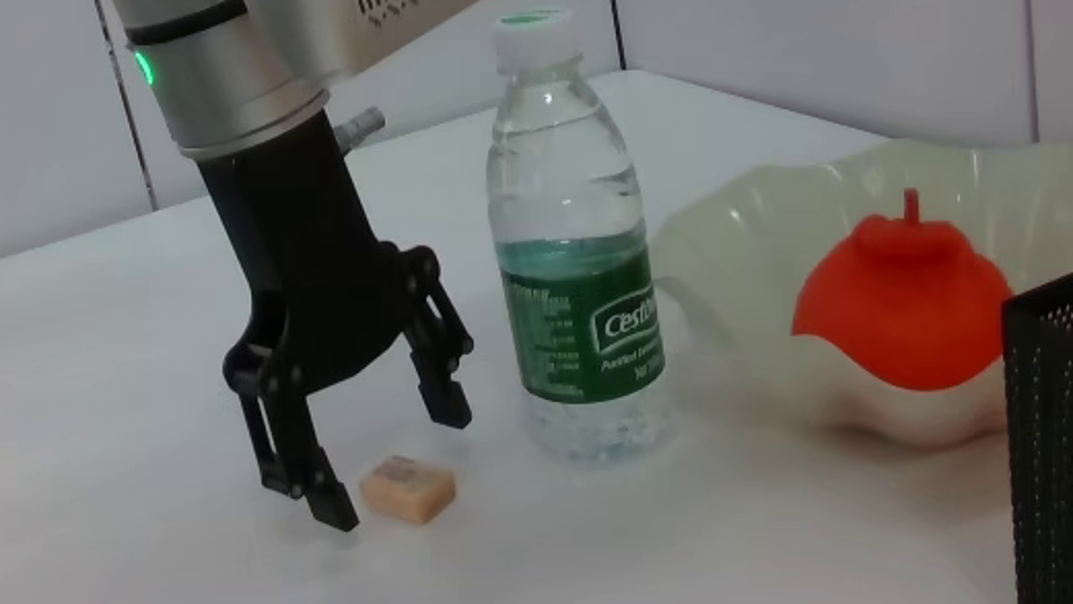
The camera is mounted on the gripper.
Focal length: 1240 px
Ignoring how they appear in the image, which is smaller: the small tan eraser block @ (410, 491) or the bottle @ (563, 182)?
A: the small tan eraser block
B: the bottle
A
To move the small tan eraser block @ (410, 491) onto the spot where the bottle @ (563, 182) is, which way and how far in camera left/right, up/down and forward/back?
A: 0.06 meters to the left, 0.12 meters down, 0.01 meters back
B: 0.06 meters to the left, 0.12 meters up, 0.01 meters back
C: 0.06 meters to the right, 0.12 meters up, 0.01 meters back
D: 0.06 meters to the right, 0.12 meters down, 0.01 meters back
C
